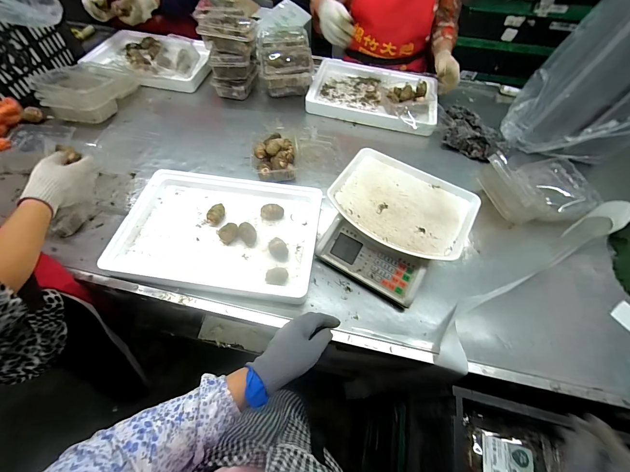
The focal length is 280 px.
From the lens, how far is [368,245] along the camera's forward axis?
2.034ft

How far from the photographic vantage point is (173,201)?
2.408ft

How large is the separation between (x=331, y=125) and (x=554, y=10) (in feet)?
3.074

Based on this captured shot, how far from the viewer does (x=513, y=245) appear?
28.78 inches

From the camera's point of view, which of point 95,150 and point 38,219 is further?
point 95,150

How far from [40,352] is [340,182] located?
0.708 meters

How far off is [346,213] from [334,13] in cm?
69.5

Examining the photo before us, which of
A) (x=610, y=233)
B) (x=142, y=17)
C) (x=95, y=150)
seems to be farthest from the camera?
(x=142, y=17)

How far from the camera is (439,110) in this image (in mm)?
996

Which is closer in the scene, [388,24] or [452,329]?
[452,329]

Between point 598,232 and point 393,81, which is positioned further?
point 393,81

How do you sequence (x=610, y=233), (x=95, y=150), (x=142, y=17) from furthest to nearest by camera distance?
(x=142, y=17) > (x=95, y=150) > (x=610, y=233)

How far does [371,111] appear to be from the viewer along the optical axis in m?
1.006

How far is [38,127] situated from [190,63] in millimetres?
563

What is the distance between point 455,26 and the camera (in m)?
1.070

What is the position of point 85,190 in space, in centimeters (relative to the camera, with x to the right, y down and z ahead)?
(-51.2, -10.3, 61.9)

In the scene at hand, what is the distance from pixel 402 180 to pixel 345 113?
47.3 cm

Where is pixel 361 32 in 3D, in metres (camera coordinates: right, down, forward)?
(0.181, -0.802, 1.092)

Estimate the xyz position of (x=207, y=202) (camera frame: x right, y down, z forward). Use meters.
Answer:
(-0.287, -0.091, 0.742)

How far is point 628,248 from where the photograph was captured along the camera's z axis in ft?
2.315

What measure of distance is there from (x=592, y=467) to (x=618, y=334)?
481 millimetres

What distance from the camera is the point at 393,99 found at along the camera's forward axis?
98.1cm

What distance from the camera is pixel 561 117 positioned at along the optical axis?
83.2cm
